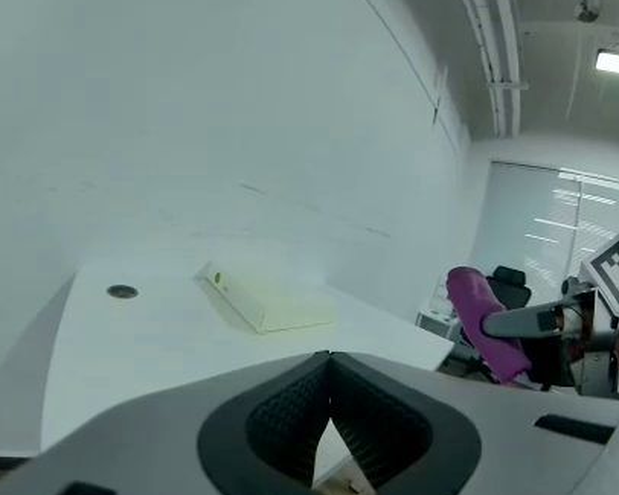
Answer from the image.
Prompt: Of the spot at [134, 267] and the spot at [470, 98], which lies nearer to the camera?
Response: Going with the spot at [134, 267].

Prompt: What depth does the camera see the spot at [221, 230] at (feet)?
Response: Estimated at 2.3 ft.

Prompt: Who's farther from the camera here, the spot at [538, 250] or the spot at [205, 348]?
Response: The more distant is the spot at [538, 250].

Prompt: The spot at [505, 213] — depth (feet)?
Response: The spot at [505, 213] sits about 7.4 ft away.

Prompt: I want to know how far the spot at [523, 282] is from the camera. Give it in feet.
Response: About 6.3 ft.

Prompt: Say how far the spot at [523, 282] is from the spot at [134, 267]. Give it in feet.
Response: About 10.3 ft.

